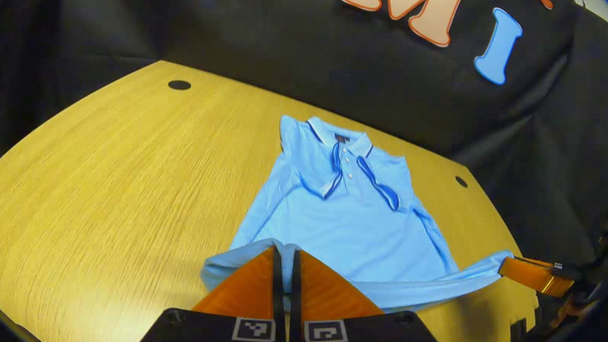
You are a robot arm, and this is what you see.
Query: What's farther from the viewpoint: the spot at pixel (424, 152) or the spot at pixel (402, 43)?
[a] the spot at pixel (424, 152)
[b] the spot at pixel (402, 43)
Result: [a] the spot at pixel (424, 152)
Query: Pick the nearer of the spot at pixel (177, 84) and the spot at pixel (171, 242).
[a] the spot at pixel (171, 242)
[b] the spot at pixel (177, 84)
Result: [a] the spot at pixel (171, 242)
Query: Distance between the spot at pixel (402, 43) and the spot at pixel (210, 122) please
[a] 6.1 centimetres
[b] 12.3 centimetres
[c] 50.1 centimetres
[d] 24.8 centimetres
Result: [c] 50.1 centimetres
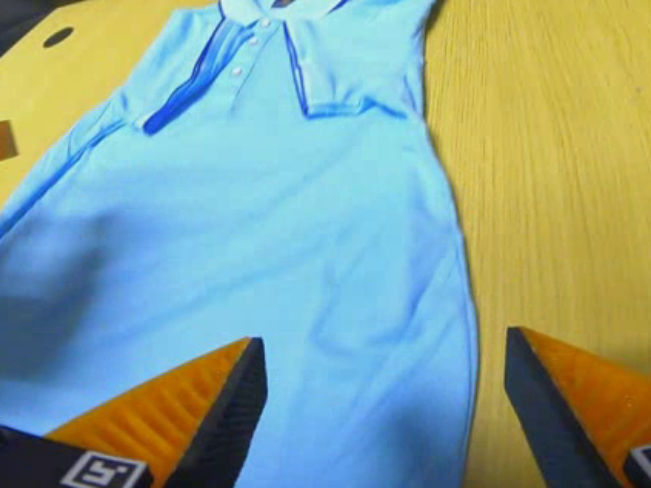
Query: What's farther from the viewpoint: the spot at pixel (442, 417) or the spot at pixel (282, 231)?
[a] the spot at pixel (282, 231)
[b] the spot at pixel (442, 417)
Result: [a] the spot at pixel (282, 231)
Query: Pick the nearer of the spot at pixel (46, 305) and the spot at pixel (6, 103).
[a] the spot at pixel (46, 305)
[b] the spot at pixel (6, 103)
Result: [a] the spot at pixel (46, 305)
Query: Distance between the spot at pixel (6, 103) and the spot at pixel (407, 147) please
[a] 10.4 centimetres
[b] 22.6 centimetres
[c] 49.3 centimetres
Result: [c] 49.3 centimetres
